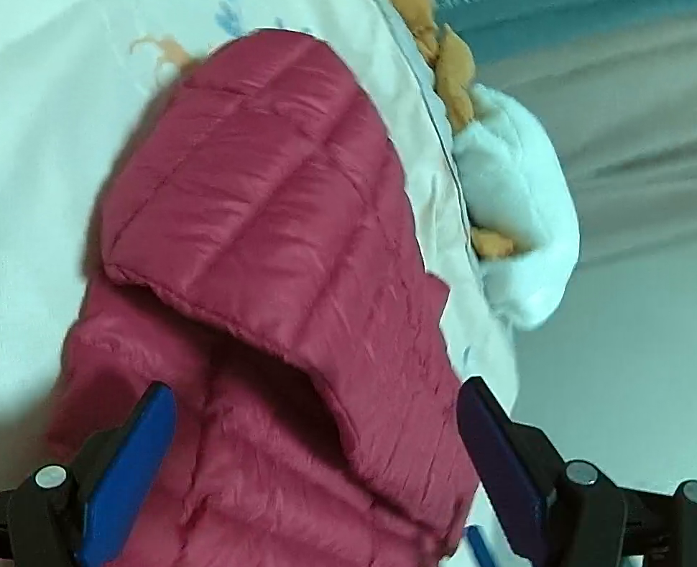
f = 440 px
Input: Given pixel 215,466 and pixel 27,448, return the one farther from the camera.
Output: pixel 215,466
Input: Given pixel 269,150 and pixel 608,155, return the one farther from the camera.
Output: pixel 608,155
Input: Given pixel 682,134 and pixel 169,212, return the one farther from the camera.
Output: pixel 682,134
Input: Tell me the distance from the viewpoint to pixel 69,83. Use millimeters.
Output: 145
Input: how far between pixel 608,155 and pixel 69,83
Use millimeters.
Output: 1539
Input: Please compute the straight-line distance between pixel 27,448 and pixel 169,212. Use millimeters.
Output: 91
